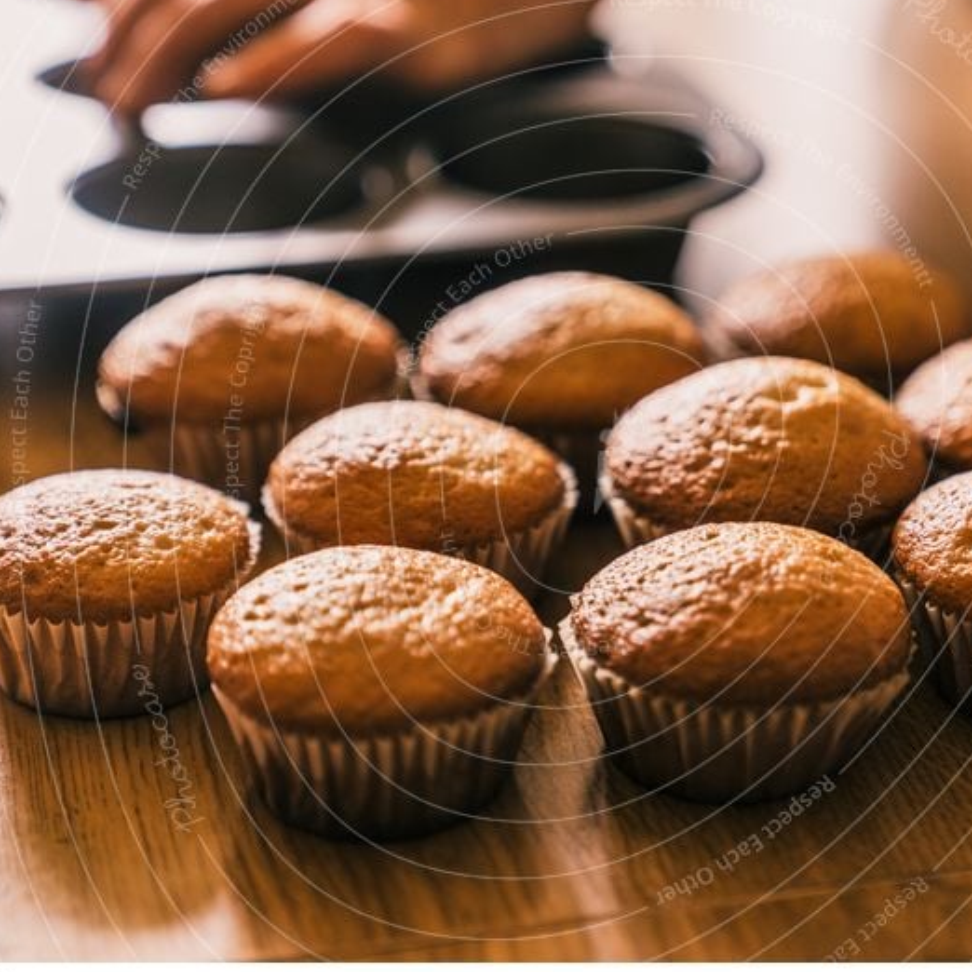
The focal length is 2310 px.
Tell me the width of the muffin at (740, 658) in the real world.

About 0.07 m.

